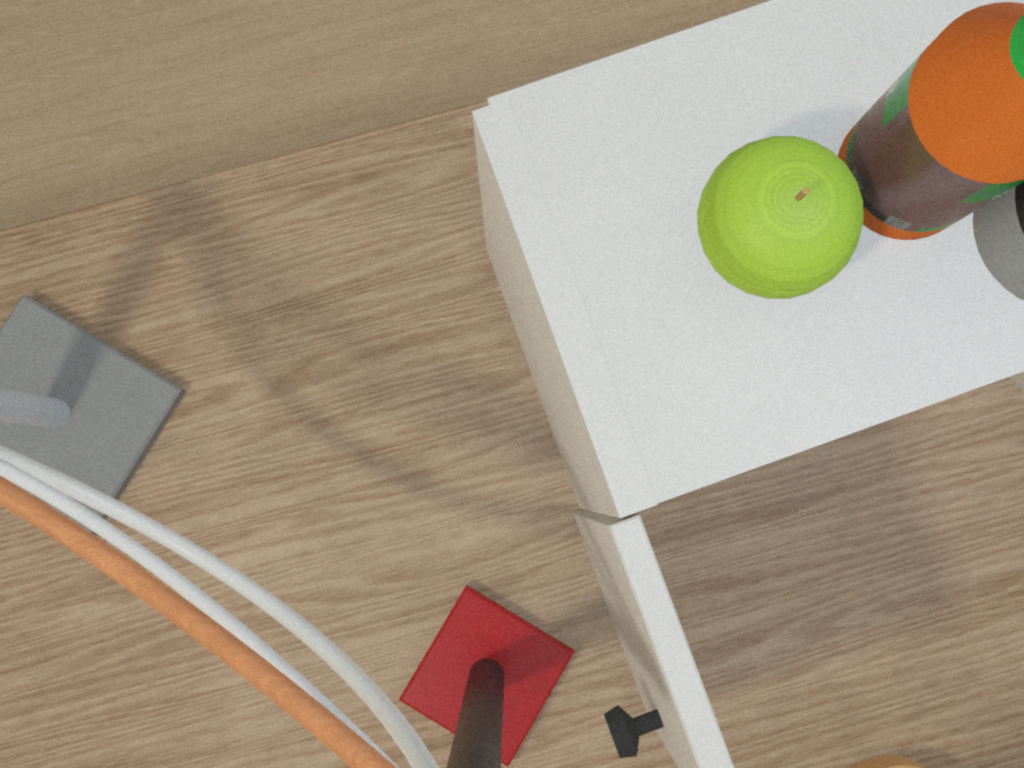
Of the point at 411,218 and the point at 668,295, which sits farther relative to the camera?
the point at 411,218

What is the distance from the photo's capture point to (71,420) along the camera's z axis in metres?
0.72

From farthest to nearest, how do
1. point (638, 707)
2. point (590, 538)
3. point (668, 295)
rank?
point (638, 707), point (590, 538), point (668, 295)

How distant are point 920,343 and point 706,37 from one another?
0.16 m

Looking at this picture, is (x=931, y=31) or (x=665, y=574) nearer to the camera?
(x=931, y=31)

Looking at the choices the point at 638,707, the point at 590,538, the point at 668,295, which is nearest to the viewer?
the point at 668,295

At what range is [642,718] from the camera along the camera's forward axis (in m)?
0.58

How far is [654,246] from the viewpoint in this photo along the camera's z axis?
47.0 cm

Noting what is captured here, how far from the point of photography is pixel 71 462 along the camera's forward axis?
717 millimetres

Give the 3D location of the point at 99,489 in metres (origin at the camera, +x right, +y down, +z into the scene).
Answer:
(-0.272, 0.070, 0.715)

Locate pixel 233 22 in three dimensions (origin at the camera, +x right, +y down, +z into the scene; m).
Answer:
(-0.365, -0.474, 1.419)

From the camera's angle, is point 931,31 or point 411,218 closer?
point 931,31

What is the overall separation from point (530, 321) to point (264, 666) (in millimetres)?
235

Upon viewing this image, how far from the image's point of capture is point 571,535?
0.73m

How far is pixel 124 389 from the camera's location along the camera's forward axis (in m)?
0.72

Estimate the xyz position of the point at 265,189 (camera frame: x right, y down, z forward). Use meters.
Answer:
(-0.171, -0.135, 0.751)

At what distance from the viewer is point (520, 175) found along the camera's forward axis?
1.551ft

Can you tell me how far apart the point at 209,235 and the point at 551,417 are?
27.1 centimetres

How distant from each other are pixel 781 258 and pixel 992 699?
450mm

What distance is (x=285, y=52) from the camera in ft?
4.64

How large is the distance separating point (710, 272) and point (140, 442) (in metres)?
0.42

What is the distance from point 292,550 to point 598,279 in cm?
35.3

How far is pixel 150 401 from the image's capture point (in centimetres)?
72.1
